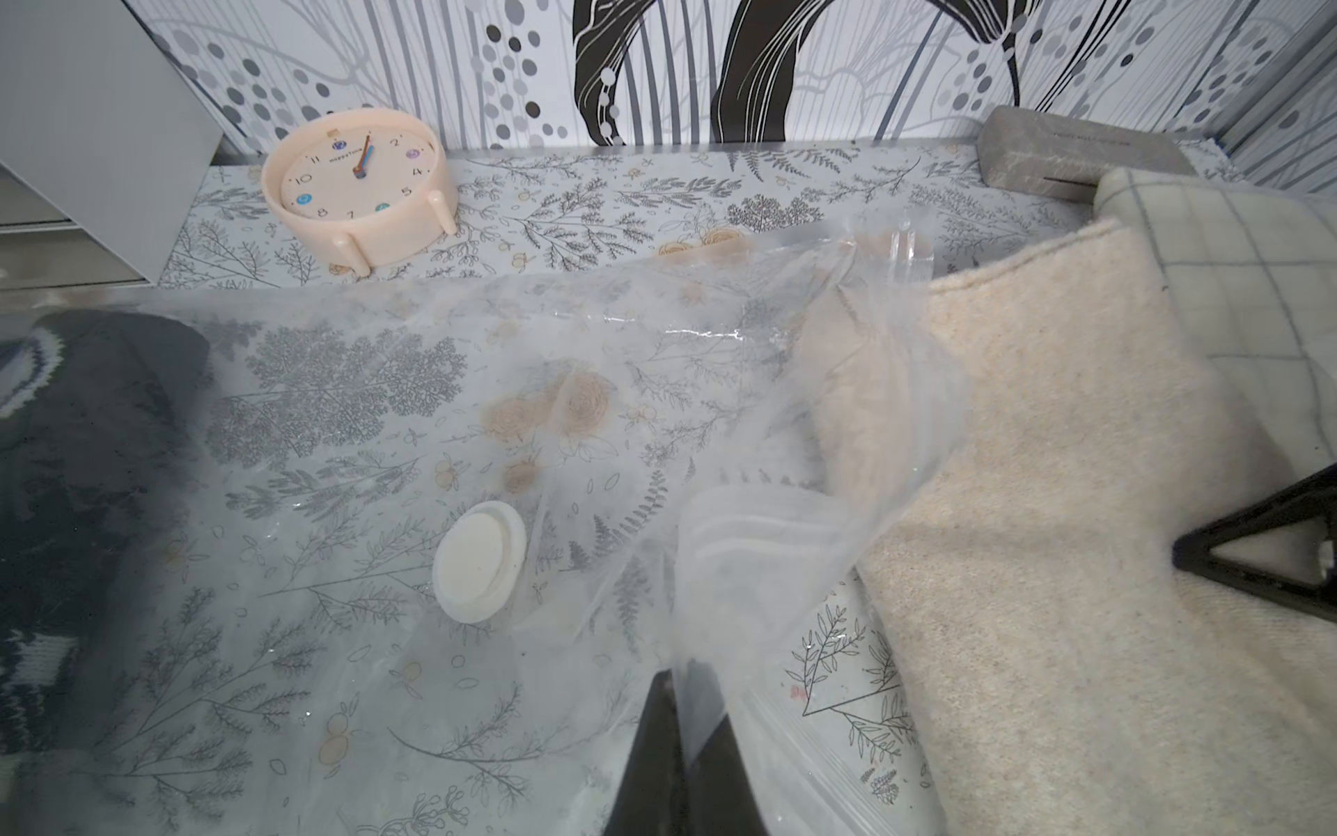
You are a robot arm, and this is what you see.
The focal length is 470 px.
Find the true width of the round white valve disc at (479,563). (in mm)
Answer:
Roughly 50 mm.
Is the checked cloth at (1230,274) nearer to the camera than the round white valve disc at (479,563), or the other way round?
Answer:
The round white valve disc, it seems.
How far does the camera sit from the vacuum bag at (724,347) in mm?
Answer:
I'd say 334 mm.
